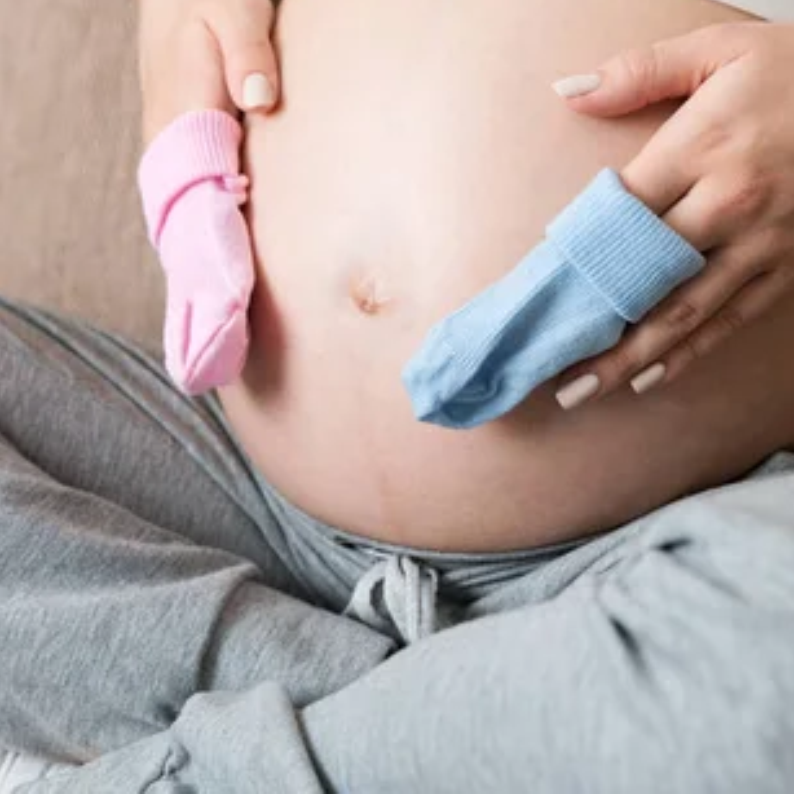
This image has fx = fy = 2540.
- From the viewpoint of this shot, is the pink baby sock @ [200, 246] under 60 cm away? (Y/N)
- N.
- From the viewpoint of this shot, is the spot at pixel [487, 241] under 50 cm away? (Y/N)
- N.
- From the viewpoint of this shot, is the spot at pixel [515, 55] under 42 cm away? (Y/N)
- N.
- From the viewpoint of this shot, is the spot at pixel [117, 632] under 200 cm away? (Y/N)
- Y.
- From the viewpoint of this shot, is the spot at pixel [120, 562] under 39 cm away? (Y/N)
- N.
